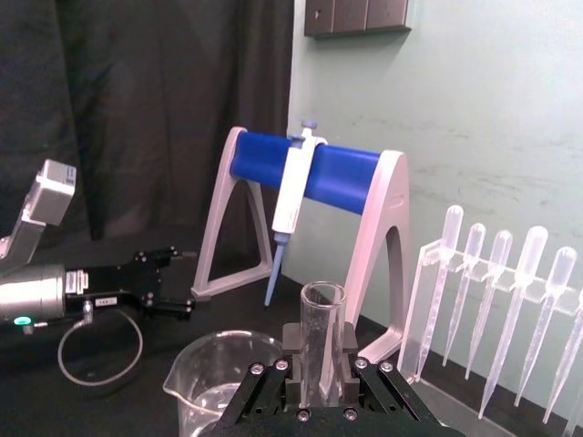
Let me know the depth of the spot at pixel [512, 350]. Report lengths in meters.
Somewhere near 0.705 meters.

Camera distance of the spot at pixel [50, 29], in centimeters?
It's roughly 61.5 centimeters from the lens.

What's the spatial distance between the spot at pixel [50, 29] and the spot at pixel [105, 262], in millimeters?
roughly 423 millimeters

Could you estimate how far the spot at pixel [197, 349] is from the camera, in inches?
Its depth is about 11.8 inches.

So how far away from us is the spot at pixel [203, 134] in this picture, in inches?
34.0 inches or so.

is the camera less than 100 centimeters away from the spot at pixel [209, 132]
yes

